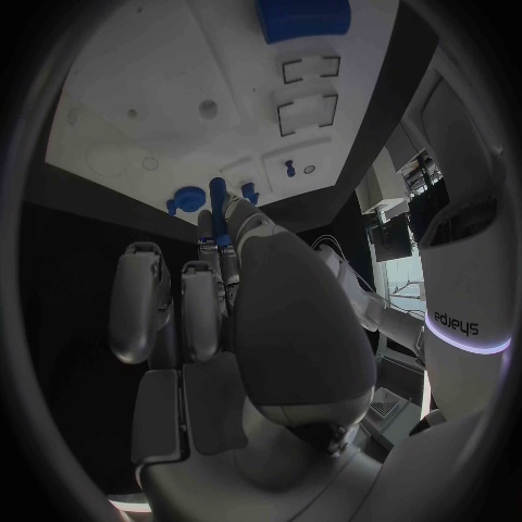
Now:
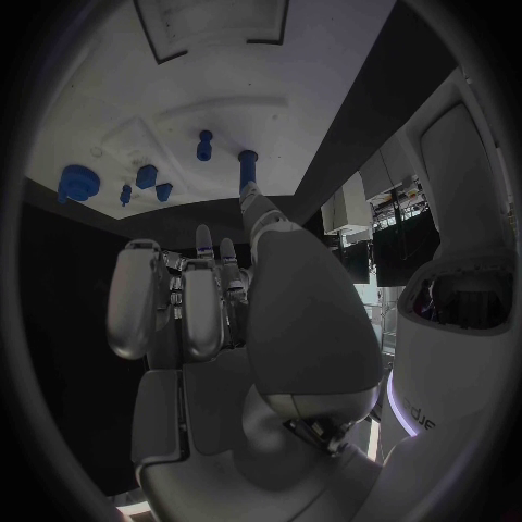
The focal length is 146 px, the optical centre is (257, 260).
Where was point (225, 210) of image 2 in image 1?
[287, 206]
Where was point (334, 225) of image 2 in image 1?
[370, 204]
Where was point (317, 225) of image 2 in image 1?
[354, 207]
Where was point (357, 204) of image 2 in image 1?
[389, 179]
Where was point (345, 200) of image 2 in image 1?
[377, 177]
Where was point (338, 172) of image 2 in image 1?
[364, 163]
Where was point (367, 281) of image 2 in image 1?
[410, 254]
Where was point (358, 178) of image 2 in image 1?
[386, 153]
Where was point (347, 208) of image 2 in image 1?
[380, 184]
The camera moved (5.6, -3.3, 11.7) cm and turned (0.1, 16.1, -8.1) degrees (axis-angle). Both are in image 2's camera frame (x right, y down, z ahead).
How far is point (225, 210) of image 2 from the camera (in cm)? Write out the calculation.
Match in image 1: (287, 206)
Lens distortion: too large to triangulate
Estimated depth ≈ 30.9 cm
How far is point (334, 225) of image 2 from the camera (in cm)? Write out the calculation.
Match in image 1: (370, 204)
Lens distortion: too large to triangulate
Estimated depth ≈ 148.9 cm
